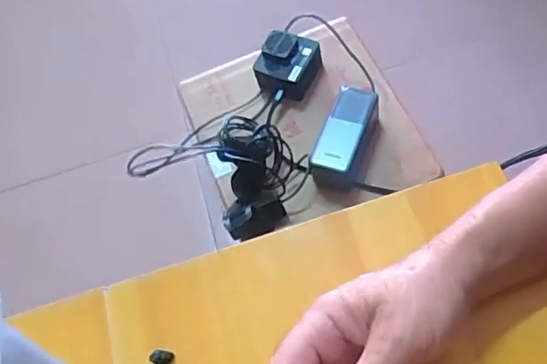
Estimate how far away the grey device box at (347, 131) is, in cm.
70.3
